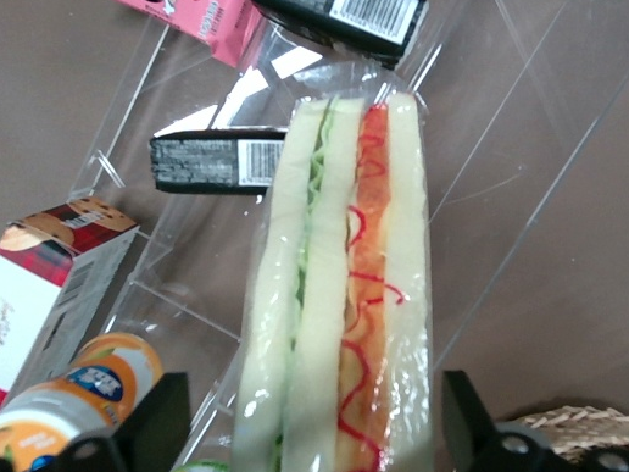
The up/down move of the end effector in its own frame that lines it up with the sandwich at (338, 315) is 1 inch up.
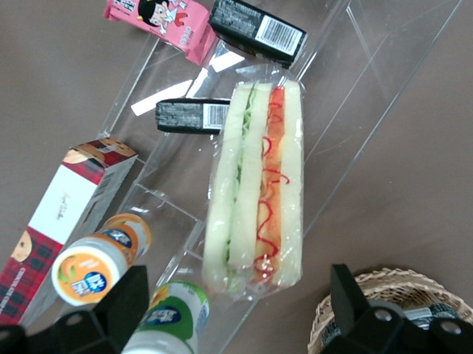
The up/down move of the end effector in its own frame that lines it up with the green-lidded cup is 3 inches down.
